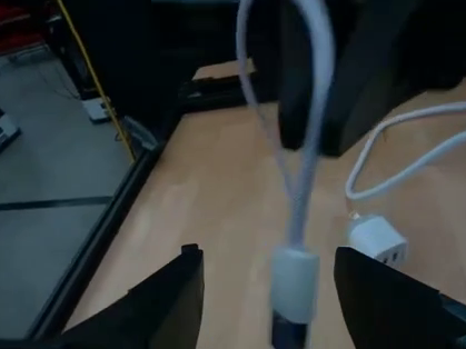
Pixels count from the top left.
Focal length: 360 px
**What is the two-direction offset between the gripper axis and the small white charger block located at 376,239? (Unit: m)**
0.102 m to the right, 0.071 m down.

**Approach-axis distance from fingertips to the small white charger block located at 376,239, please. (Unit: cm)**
16.0 cm.

